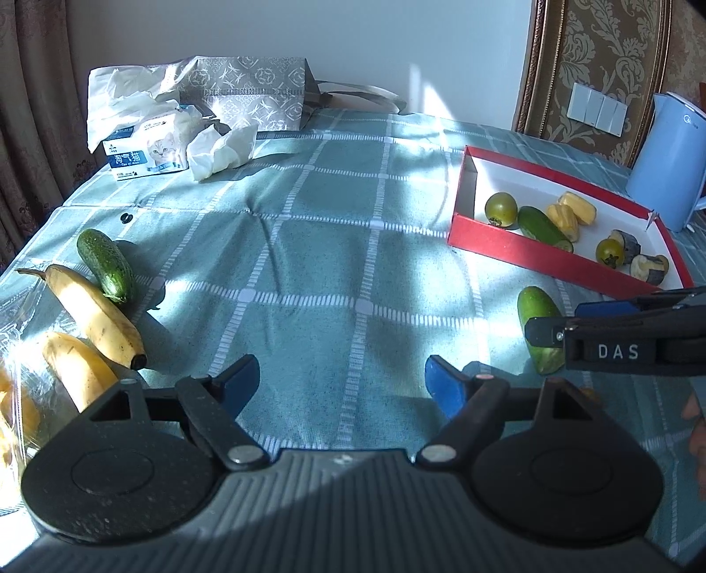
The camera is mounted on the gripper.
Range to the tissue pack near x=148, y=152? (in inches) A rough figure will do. 14
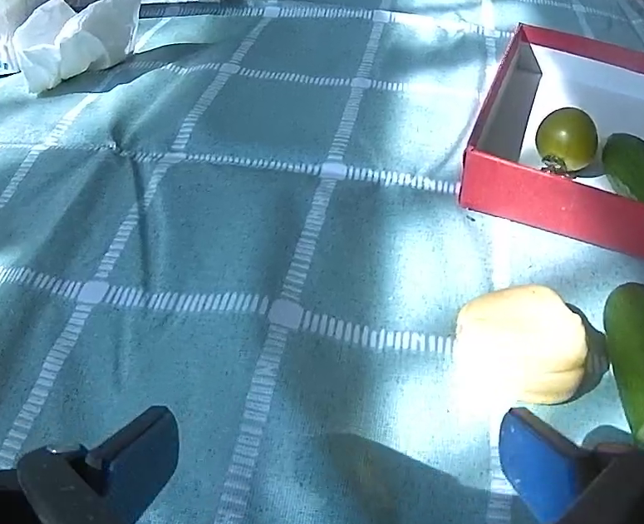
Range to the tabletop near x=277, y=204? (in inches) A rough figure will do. 12
